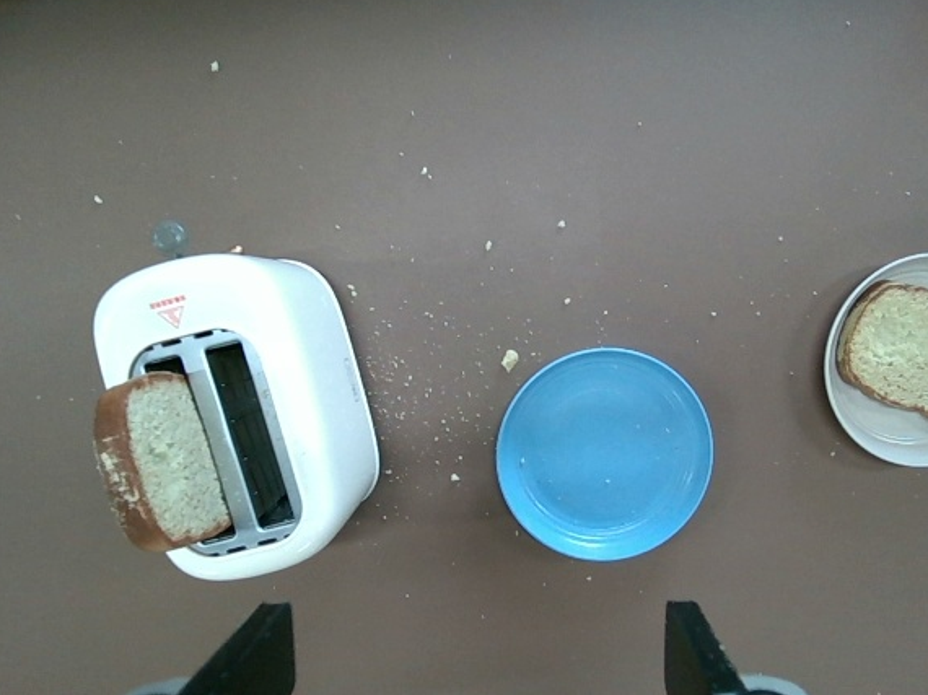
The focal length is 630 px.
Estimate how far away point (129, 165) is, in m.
0.547
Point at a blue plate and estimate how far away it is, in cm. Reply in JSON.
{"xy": [604, 438], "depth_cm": 58.7}
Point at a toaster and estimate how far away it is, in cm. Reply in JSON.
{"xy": [246, 324], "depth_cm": 41.0}
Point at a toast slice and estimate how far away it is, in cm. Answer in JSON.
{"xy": [919, 352], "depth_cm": 57.3}
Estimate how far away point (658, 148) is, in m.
0.565
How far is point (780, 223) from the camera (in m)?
0.577
